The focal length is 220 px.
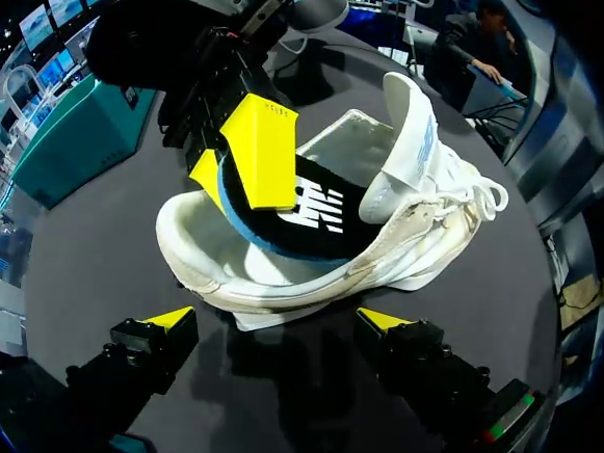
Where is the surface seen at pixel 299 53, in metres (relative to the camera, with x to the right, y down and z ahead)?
(0.004, -0.420, 0.412)

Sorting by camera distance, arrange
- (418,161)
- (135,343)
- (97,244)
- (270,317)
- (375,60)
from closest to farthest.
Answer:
(135,343) → (418,161) → (270,317) → (97,244) → (375,60)

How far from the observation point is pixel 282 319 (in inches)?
6.50

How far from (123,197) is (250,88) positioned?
284mm

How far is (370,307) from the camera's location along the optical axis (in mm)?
175

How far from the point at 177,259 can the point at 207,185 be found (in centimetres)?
3.6

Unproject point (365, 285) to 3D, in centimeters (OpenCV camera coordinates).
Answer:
(3.5, 3.2, 11.5)

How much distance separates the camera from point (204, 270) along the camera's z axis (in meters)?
0.09

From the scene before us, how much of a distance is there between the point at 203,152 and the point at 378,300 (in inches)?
6.85

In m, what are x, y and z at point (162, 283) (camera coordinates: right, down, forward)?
(-0.138, 0.056, 0.183)

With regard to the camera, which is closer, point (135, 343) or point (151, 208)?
point (135, 343)

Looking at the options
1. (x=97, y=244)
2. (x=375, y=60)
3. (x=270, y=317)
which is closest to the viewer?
(x=270, y=317)

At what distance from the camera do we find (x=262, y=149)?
7.0cm

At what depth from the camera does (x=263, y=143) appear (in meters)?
0.07

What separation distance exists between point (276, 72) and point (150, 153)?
0.28 meters

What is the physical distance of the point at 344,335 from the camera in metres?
0.17

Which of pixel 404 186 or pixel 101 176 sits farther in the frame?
pixel 101 176

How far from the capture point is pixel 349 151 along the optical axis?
0.404ft

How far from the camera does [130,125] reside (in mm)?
257

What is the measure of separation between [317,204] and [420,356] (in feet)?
0.25

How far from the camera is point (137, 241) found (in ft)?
0.66

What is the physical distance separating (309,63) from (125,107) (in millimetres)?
371
